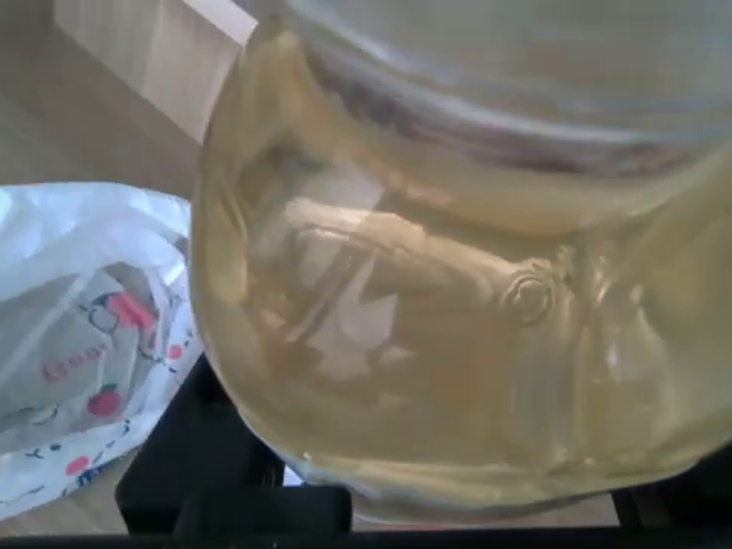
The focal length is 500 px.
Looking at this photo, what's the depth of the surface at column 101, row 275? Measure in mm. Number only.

466

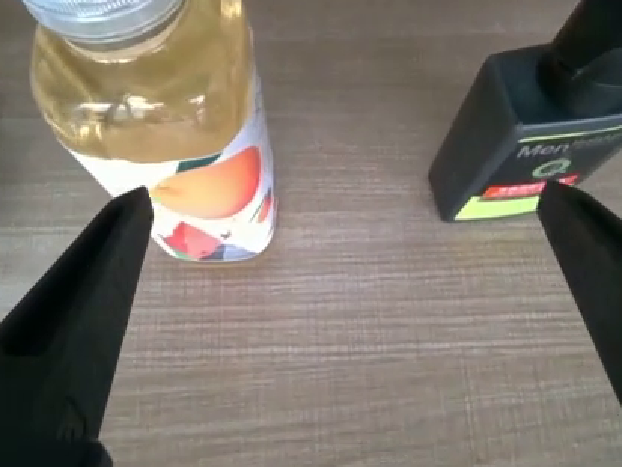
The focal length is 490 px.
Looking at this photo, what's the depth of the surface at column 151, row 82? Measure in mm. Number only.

120

